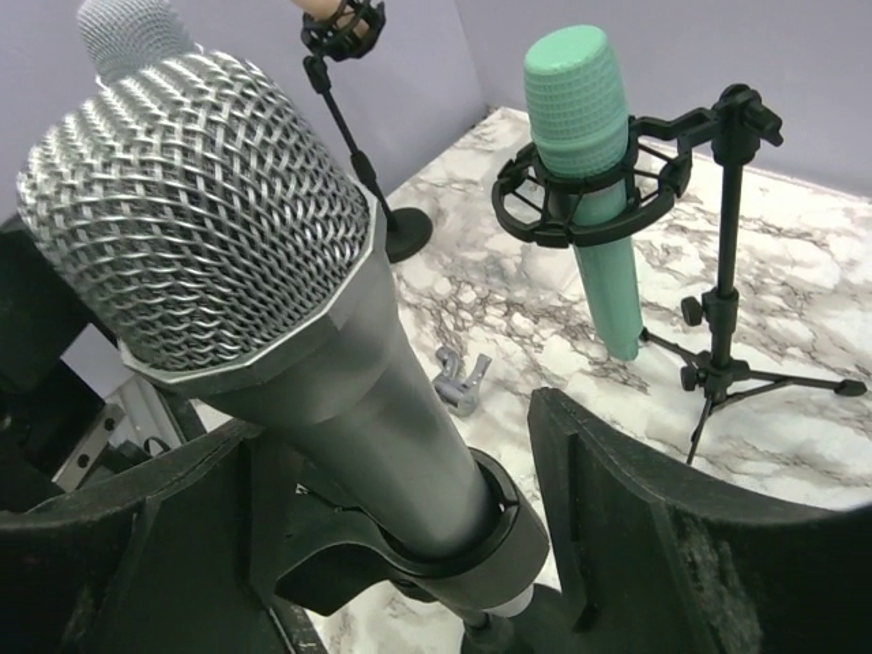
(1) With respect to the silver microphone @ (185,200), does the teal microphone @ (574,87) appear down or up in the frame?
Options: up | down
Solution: up
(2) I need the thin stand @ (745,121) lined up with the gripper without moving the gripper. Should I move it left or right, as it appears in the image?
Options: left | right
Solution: left
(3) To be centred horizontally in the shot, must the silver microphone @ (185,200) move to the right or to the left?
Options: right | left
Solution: right
